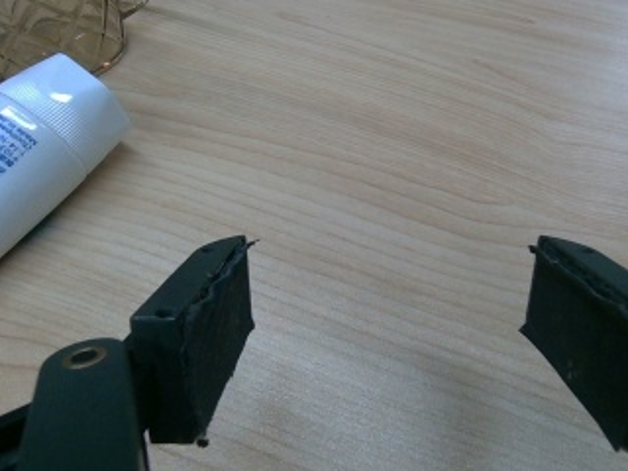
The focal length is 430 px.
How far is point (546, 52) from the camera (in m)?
0.235
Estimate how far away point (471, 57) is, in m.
0.229
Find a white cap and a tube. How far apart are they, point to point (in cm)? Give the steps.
White cap: at (57, 91), depth ~ 14.4 cm
Tube: at (24, 140), depth ~ 13.5 cm
Offset in the image plane ~ 1.9 cm
Depth offset = 14.4 - 13.5 = 0.9 cm
Straight-line distance = sqrt(offset in the image plane**2 + depth offset**2) = sqrt(1.9**2 + 0.9**2) = 2.1 cm
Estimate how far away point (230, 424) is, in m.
0.118
